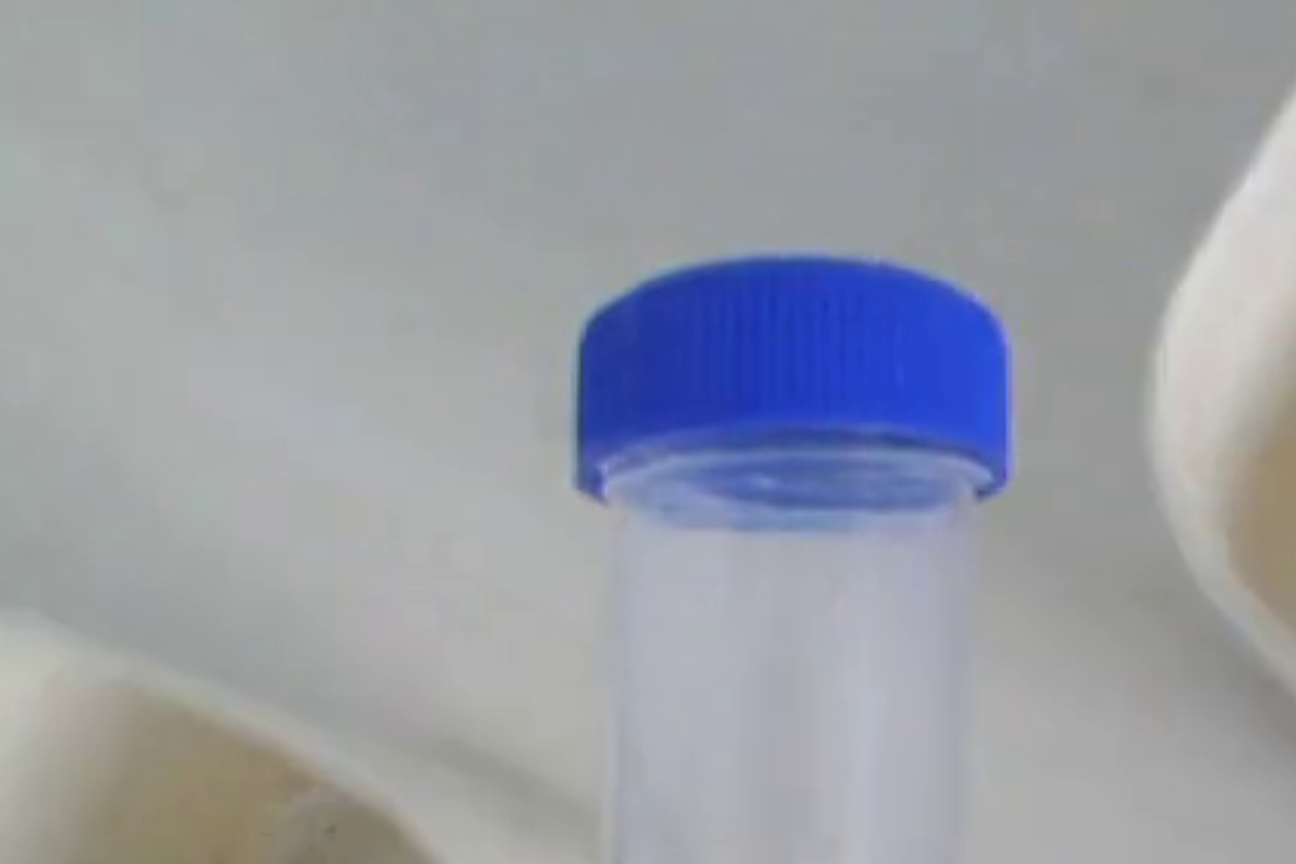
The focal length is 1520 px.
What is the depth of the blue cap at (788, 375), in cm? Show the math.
Physical span: about 2.9 cm
Endpoints: (577, 377), (1006, 373)
Apparent span = sqrt((1006 - 577)^2 + (377 - 373)^2) = 429 px
Depth = focal length * physical span / apparent span = 1520 * 2.9 / 429 = 10.3 cm
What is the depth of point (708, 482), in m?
0.100
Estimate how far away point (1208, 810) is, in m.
0.340
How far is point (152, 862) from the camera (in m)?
0.396
